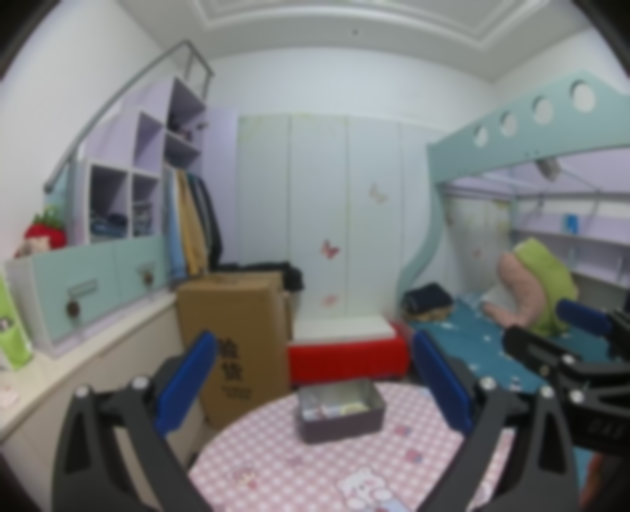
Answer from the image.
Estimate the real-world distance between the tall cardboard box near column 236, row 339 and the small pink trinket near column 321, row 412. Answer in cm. Just about 65 cm.
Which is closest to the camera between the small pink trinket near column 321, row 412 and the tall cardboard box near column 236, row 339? The small pink trinket is nearer.
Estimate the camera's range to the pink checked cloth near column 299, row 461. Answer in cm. Maybe 30 cm.
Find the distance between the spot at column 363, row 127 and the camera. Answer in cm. Somewhere near 154 cm.
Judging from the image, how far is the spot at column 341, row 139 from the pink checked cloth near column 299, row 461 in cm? Approximately 174 cm.
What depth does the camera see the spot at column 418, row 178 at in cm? 161 cm.
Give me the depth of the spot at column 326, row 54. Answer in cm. About 142 cm.
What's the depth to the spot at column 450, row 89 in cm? It's 149 cm away.
